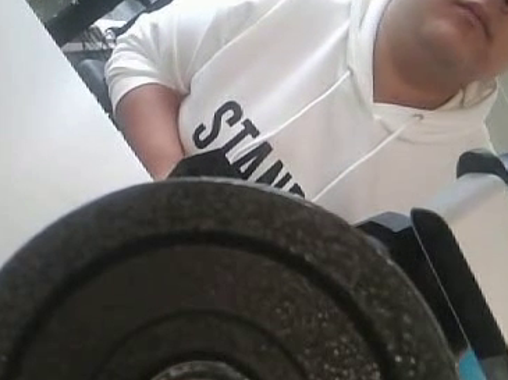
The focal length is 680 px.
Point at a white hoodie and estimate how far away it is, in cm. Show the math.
Pixel: (265, 45)
Opposite edges: (163, 10), (489, 143)
Span in pixels = √((489 − 163)² + (143 − 10)²) = 352 px
Actual span ≈ 45.3 cm
Distance = focal length × actual span ÷ span in pixels = 680 × 45.3 ÷ 352 = 87.5 cm
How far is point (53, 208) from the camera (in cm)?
43.5
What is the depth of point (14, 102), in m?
0.473
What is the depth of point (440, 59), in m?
0.671
